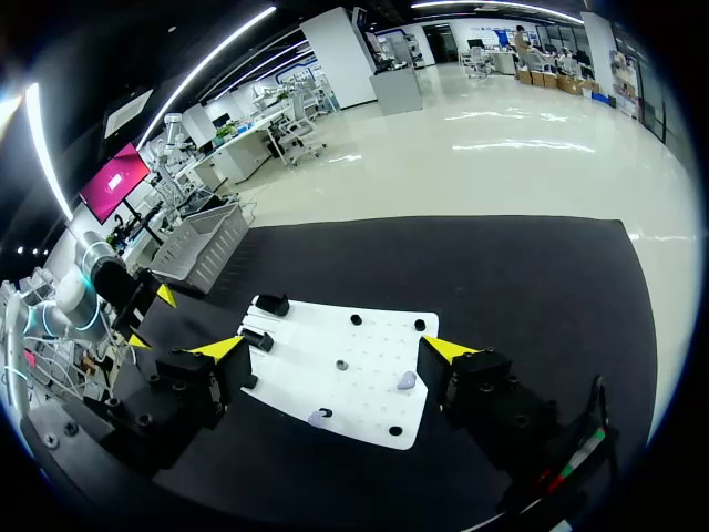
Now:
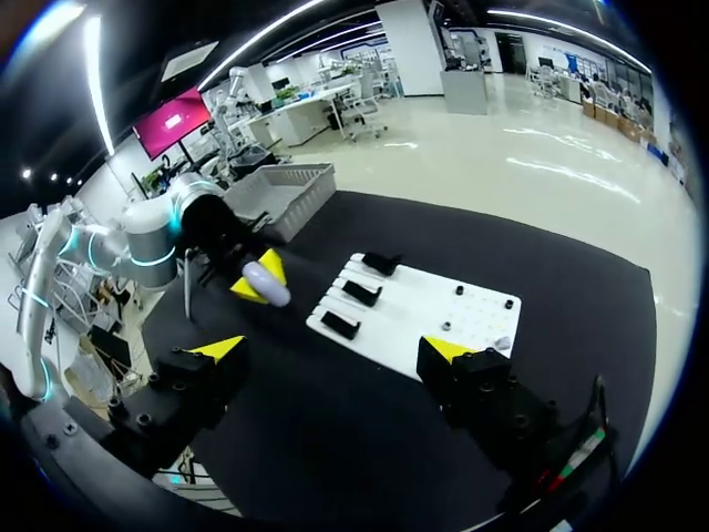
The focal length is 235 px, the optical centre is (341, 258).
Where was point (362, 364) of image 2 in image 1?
[267, 411]
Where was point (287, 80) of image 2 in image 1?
[227, 115]
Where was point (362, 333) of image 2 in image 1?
[262, 380]
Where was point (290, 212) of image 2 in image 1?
[201, 263]
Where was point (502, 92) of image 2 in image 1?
[438, 83]
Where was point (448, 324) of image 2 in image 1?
[341, 362]
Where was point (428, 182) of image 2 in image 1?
[371, 190]
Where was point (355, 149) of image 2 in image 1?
[297, 173]
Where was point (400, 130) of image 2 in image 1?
[338, 144]
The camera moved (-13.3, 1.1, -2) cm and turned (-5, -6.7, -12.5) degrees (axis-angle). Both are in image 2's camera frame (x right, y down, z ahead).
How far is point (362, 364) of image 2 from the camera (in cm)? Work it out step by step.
Same point in image 1: (267, 411)
Lens distortion: too large to triangulate
Estimated depth ≈ 29.4 cm
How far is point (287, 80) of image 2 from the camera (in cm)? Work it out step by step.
Same point in image 1: (227, 115)
Lens distortion: too large to triangulate
Estimated depth ≈ 473.8 cm
